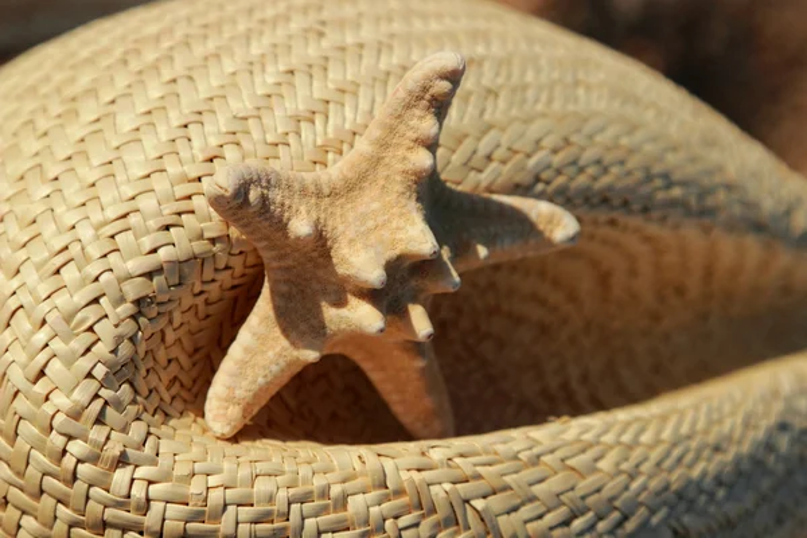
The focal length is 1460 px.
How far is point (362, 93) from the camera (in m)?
0.27
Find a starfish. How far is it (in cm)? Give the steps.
Location: (366, 257)
Edges: (215, 432), (463, 61)
Apparent size = sqrt((463 - 215)^2 + (432 - 61)^2) = 446 px
Real size ≈ 7.5 cm
Distance from the camera = focal length * real size / apparent size = 1460 * 7.5 / 446 = 24.6 cm
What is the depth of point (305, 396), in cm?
28.4
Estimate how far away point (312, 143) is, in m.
0.26
